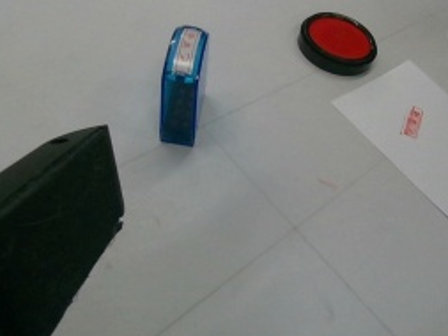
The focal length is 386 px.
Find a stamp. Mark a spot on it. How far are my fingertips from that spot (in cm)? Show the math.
Where the fingertips would meet: pixel (300, 160), depth ~ 10.8 cm
Stamp: pixel (181, 85), depth ~ 20.7 cm
Ahead = object depth - fingertip depth = 20.7 - 10.8 = 9.9 cm
Right of the fingertips ~ -6.0 cm
Down from the fingertips ~ -4.5 cm
Distance = sqrt(ahead**2 + right**2 + down**2) = sqrt(9.9**2 + (-6.0)**2 + (-4.5)**2) = 12.4 cm
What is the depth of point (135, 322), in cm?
17.8
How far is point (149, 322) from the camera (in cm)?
18.0
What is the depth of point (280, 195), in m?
0.238
